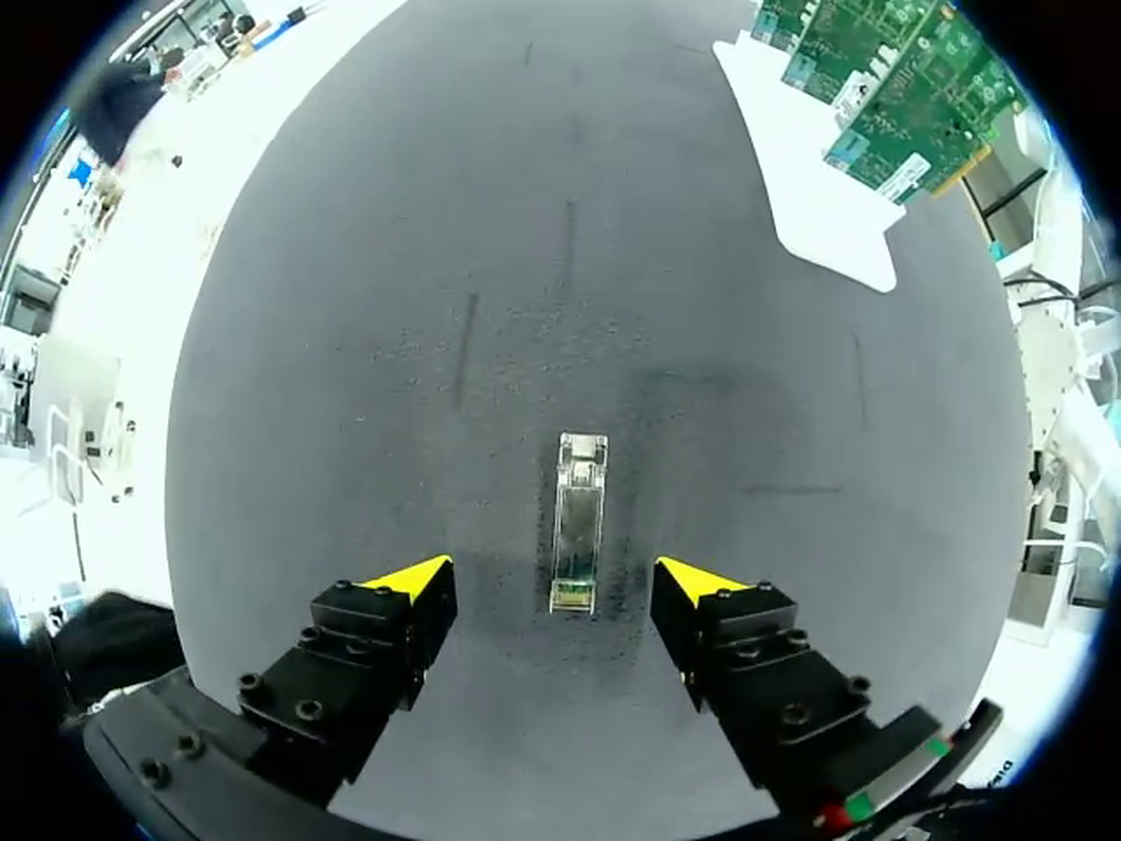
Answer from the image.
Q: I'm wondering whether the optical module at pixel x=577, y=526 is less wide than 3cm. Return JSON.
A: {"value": true}
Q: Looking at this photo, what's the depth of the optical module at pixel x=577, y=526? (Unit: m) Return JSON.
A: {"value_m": 0.113}
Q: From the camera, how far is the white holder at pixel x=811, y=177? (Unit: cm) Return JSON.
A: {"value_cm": 13.3}
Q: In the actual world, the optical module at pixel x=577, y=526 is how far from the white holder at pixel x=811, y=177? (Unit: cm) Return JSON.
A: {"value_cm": 21.5}
